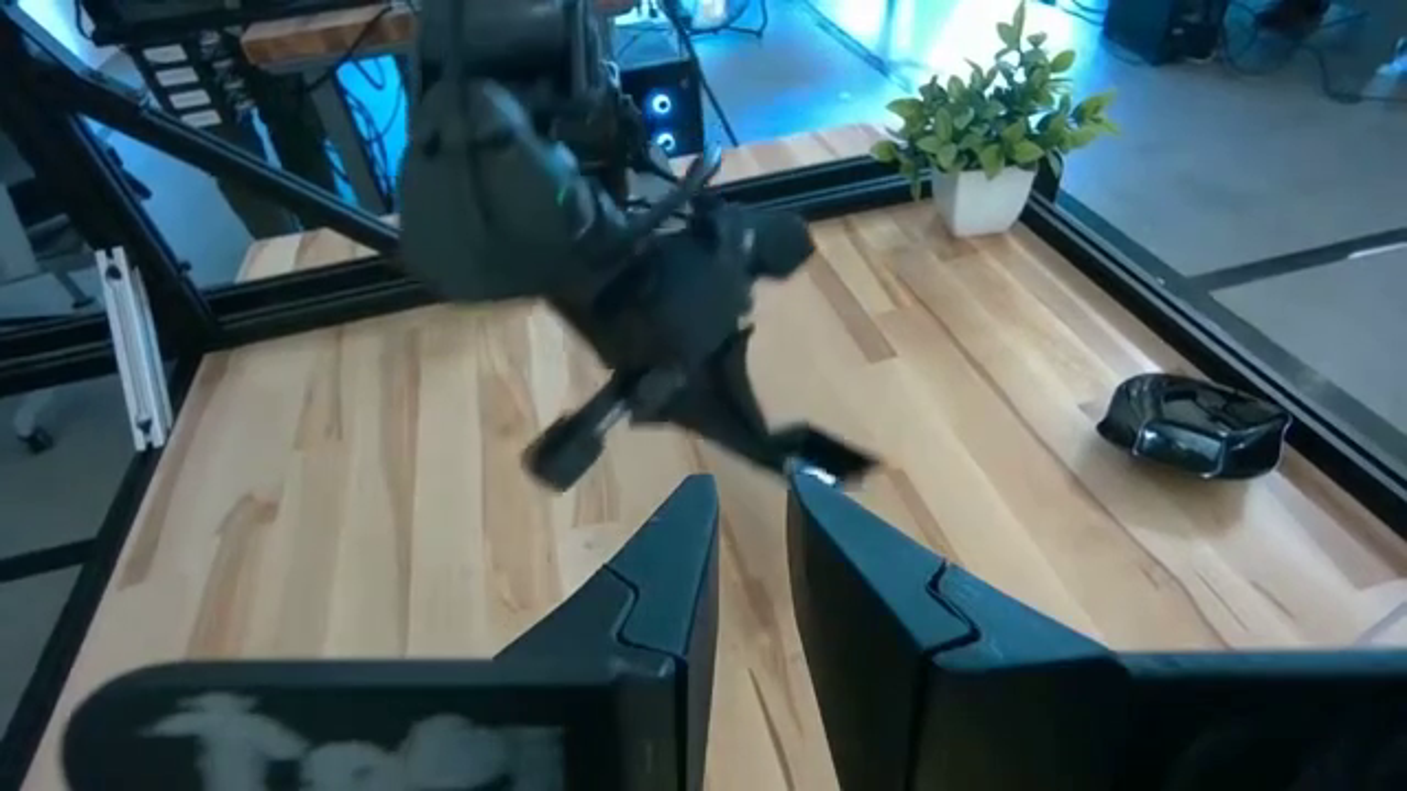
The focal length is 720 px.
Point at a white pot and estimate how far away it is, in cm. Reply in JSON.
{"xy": [979, 201], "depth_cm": 59.7}
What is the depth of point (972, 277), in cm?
58.9
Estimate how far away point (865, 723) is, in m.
0.074
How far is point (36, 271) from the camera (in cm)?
152.3
